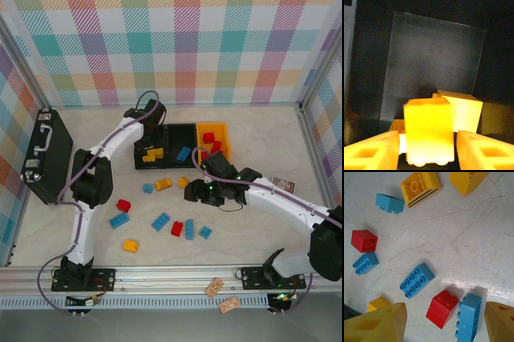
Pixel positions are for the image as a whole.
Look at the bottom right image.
How far would my fingertips travel in a straight line to get to the red cube @ x=363, y=240?
=> 241 mm
How far would my fingertips travel in a straight line to get to the red brick @ x=442, y=308?
=> 111 mm
How far would my fingertips travel in a straight line to get to the long blue brick @ x=416, y=280?
=> 144 mm
How far would my fingertips travel in a straight line to get to the small blue brick @ x=365, y=263?
=> 259 mm
How far would my fingertips travel in a straight line to get to the striped yellow brick @ x=419, y=186?
=> 170 mm
